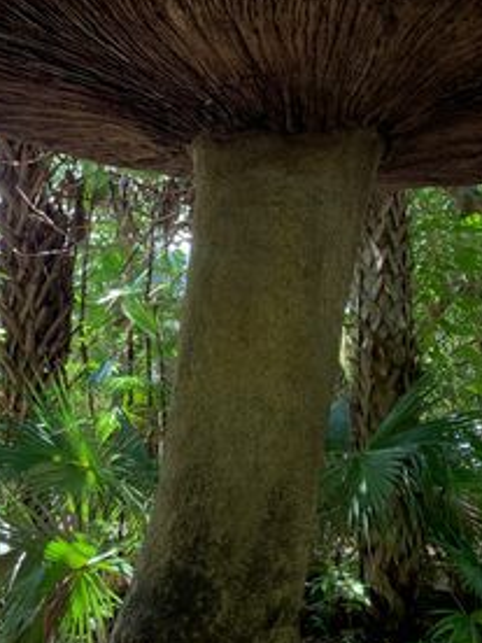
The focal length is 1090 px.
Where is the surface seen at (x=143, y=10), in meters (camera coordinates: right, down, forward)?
(-0.19, -0.60, 2.06)

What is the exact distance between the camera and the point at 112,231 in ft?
29.3

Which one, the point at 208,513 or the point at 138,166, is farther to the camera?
the point at 138,166

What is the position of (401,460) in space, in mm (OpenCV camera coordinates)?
(821, 693, 5728)

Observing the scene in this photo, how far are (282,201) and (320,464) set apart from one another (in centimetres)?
56

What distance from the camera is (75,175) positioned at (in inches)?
258

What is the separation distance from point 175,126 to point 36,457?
2.52 meters

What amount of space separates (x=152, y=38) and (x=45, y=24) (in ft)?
0.76

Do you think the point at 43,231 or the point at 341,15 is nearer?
the point at 341,15

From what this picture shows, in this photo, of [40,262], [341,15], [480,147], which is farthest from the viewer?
[40,262]

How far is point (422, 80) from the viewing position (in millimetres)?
2346

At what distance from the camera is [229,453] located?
2.29 m

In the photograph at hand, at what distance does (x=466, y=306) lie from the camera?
8748mm

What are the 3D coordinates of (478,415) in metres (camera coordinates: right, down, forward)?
(1.21, 0.47, 5.68)

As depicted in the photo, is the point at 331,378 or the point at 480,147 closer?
the point at 331,378

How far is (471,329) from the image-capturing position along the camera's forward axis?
8.84 meters

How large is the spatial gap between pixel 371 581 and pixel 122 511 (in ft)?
6.56

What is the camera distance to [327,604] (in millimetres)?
6788

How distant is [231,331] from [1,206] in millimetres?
4201

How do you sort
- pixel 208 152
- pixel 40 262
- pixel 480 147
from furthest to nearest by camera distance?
pixel 40 262
pixel 480 147
pixel 208 152

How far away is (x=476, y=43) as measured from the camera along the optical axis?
2.20m

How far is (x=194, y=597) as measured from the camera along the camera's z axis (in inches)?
87.7

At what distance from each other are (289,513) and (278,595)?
0.16 m
